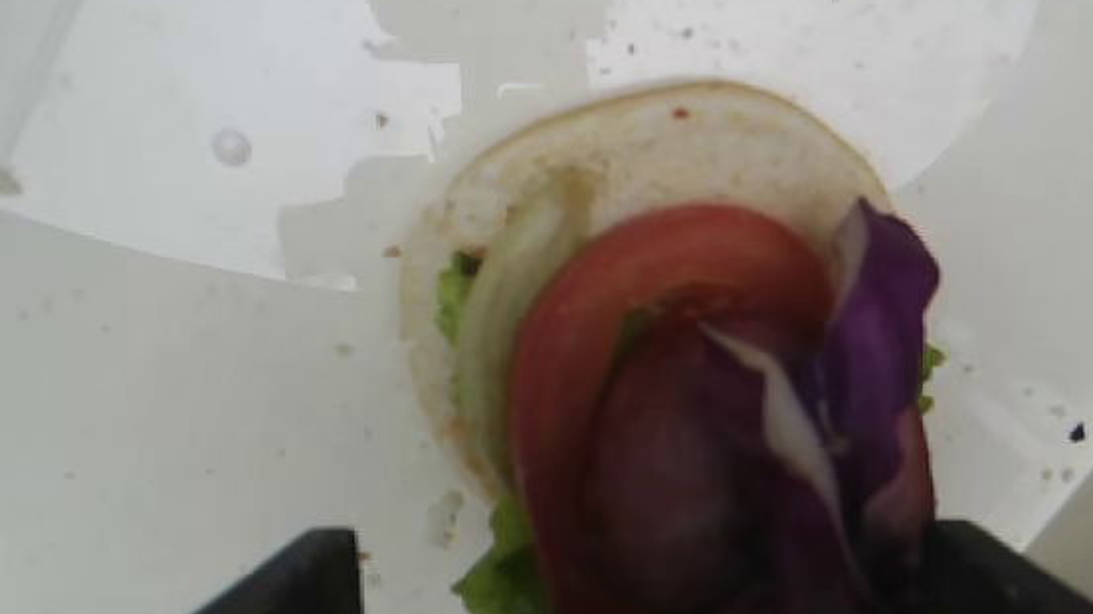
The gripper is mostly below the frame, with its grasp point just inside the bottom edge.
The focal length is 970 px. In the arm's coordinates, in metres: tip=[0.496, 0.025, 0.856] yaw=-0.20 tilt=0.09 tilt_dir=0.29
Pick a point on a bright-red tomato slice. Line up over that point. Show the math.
Bright-red tomato slice: pixel (634, 337)
Going straight down, the gripper lands at: (631, 518)
Gap right in the picture ≈ 0.002 m
Gap up in the picture ≈ 0.023 m
Picture right, in the arm's axes = (cos(yaw), sin(yaw)) = (cos(-0.20), sin(-0.20)) = (0.980, -0.199)
Picture up, in the arm's axes = (-sin(yaw), cos(yaw)) = (0.199, 0.980)
Move = gap right × picture right + gap up × picture up = 0.002 × (0.980, -0.199) + 0.023 × (0.199, 0.980) = (0.007, 0.022) m
Goal = tip + move = (0.496, 0.025) + (0.007, 0.022) = (0.503, 0.047) m
Distance to move = √(0.007² + 0.022²) = 0.023 m
Lined up before the move (within 0.02 m)? 0.023 ≥ 0.02, so no
